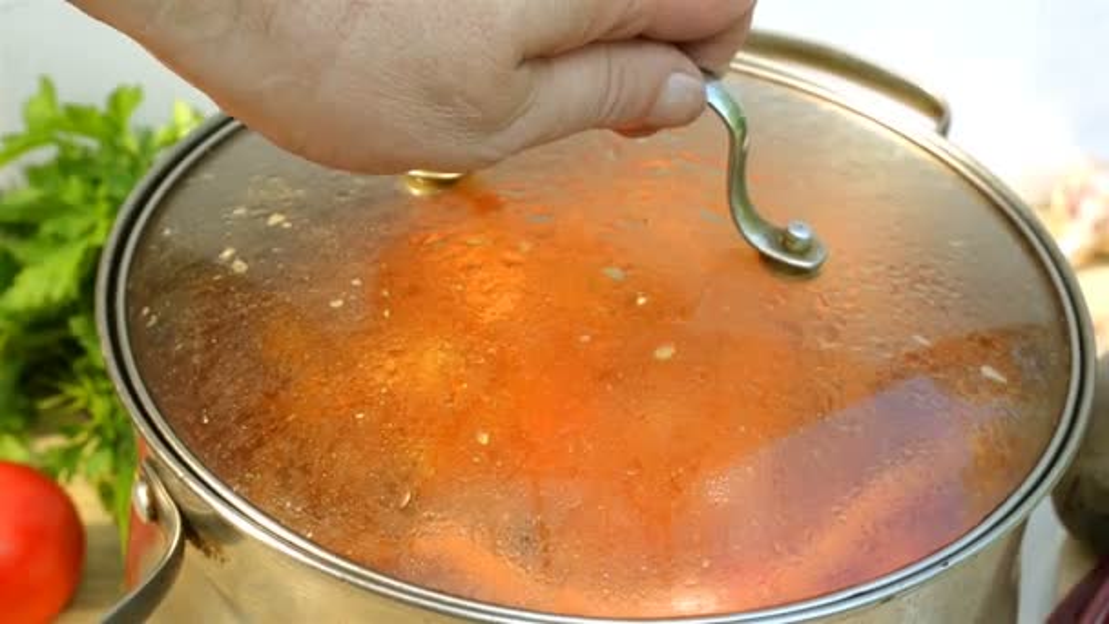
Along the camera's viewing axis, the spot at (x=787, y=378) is 0.487 m out.
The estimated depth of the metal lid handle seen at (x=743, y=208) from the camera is 0.511 m.
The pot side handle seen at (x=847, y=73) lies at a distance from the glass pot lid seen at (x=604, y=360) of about 0.164 m.
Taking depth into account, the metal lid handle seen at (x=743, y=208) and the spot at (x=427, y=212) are 0.084 m apart.
